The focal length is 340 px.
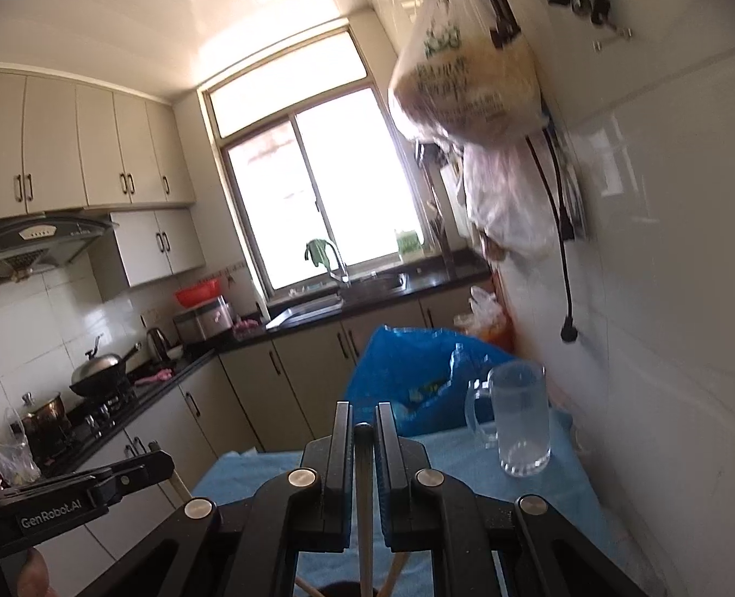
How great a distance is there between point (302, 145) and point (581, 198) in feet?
6.319

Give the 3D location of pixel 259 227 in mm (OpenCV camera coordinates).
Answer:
(-737, -496, 2177)

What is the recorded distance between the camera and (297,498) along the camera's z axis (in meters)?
0.068

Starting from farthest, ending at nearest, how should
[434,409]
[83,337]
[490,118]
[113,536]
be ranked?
[83,337] > [113,536] > [434,409] > [490,118]

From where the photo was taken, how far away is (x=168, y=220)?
1.838 m

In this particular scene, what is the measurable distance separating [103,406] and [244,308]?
1.253 m

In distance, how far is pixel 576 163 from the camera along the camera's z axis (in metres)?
0.397

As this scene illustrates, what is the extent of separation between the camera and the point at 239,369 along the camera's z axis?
166.7 centimetres

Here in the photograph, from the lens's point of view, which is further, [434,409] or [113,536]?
[113,536]

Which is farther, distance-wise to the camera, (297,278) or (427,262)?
(297,278)

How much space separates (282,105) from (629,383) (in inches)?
92.65

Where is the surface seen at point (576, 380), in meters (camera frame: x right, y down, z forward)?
(0.457, 0.169, 0.608)

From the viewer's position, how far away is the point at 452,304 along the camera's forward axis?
4.735 ft

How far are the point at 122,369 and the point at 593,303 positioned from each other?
1676mm

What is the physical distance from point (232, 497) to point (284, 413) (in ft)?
4.040

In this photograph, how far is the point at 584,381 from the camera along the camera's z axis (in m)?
0.565

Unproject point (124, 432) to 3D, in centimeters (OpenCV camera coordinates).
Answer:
(-91.4, 48.5, 93.5)

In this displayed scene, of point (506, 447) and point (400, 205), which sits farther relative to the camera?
point (400, 205)

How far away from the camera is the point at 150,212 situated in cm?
167.8

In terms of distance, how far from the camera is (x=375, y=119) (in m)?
1.892

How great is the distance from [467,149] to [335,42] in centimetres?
197.6

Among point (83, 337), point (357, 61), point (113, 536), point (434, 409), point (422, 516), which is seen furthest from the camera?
point (357, 61)

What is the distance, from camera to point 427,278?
1.610m
